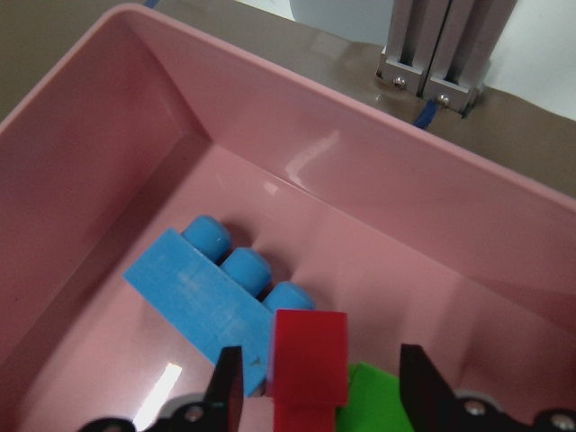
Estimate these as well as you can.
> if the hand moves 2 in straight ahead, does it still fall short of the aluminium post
Yes
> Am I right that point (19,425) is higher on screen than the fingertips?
No
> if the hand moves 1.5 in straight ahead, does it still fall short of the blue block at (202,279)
Yes
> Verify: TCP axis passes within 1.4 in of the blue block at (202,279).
No
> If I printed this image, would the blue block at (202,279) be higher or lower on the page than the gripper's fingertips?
Higher
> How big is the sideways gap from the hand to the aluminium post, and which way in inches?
Right: 2.9 in
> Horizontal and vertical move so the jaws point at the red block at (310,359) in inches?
Left: 0.2 in / up: 0.2 in
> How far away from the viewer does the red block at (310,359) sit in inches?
6.0 in
